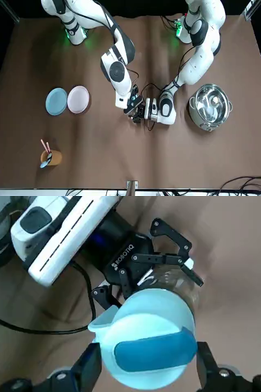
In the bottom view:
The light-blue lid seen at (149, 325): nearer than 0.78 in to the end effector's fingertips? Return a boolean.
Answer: false
